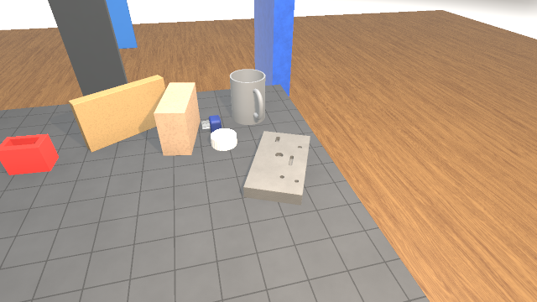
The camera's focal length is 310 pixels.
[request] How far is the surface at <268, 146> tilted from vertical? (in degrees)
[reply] 90
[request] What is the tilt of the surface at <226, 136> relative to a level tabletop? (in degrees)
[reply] 1
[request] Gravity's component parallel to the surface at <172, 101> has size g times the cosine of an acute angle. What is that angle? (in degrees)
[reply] 90
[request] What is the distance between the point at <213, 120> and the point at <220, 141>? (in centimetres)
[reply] 7
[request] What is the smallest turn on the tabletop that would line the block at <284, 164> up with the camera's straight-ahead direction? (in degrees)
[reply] 10
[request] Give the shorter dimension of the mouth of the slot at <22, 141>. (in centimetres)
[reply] 2
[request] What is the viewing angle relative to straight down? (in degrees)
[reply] 54
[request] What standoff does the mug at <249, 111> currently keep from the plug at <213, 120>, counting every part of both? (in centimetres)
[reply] 4
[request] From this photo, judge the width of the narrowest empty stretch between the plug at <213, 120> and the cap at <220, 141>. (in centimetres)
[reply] 1
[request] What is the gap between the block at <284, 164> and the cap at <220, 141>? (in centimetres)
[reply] 5
